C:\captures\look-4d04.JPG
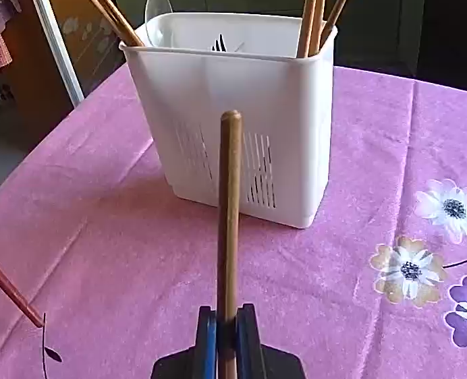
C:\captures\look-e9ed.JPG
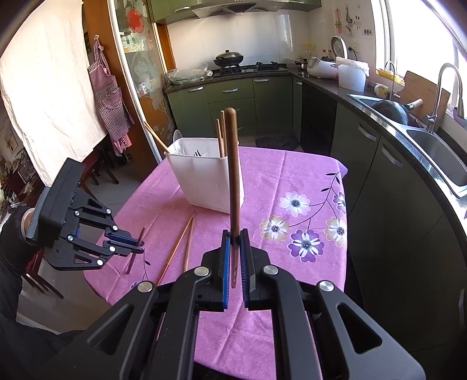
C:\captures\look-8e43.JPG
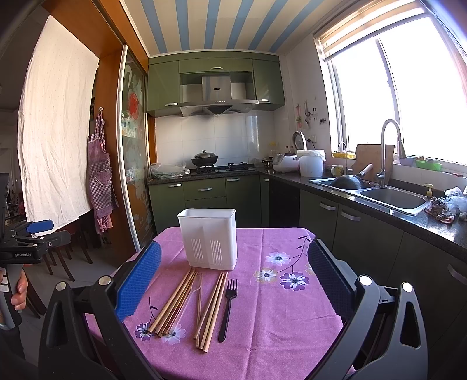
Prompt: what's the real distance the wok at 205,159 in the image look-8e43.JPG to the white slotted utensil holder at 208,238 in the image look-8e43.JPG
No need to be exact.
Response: Approx. 172 centimetres

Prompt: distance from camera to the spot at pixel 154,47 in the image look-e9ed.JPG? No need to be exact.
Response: Approx. 126 centimetres

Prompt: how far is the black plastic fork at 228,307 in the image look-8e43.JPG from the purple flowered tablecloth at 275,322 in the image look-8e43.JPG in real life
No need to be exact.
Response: Approx. 10 centimetres

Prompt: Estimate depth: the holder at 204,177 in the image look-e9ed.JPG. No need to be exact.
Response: Approx. 34 centimetres

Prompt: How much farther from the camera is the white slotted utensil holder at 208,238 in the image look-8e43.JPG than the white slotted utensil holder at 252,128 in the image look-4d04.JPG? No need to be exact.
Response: 16 centimetres

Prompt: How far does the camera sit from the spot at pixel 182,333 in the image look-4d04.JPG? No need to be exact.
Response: Approx. 28 centimetres

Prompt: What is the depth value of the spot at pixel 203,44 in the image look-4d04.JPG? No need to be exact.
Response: Approx. 31 centimetres

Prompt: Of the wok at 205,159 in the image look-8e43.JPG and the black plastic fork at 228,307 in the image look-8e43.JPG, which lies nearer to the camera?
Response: The black plastic fork

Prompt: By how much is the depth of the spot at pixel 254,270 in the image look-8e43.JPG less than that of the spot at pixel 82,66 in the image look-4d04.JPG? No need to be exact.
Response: 101 centimetres

